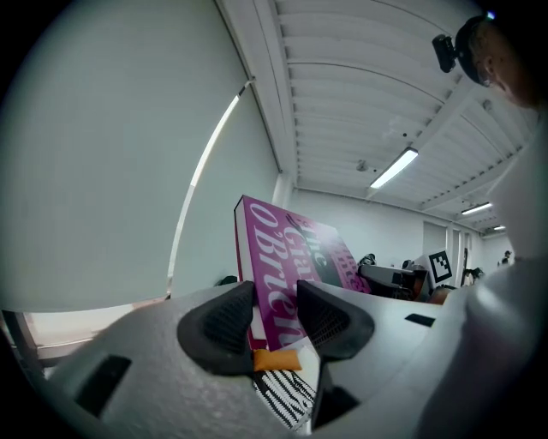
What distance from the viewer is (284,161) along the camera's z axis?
2.191 meters

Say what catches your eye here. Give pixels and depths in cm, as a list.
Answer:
- book [287, 256]: 12.0 cm

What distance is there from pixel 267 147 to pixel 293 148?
1.850ft

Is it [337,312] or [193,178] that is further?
[193,178]

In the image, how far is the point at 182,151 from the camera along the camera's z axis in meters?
0.540

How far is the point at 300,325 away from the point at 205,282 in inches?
43.88

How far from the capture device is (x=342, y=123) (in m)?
1.521

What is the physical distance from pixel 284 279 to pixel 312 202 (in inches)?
134.88

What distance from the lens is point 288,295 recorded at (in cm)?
10.2

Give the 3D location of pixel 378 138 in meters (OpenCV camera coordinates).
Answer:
(1.600, -1.239, 1.466)

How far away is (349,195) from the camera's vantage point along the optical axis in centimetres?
305.2

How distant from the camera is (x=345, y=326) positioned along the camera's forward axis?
0.152 ft

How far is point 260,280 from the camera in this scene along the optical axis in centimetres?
9.9

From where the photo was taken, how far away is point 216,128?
0.711 m

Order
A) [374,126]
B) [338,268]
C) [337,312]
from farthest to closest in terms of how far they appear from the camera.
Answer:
[374,126] > [338,268] > [337,312]

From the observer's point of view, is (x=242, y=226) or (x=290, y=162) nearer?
(x=242, y=226)

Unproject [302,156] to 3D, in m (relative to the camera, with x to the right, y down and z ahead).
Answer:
(0.567, -1.222, 2.338)

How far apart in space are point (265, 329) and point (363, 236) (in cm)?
393.5
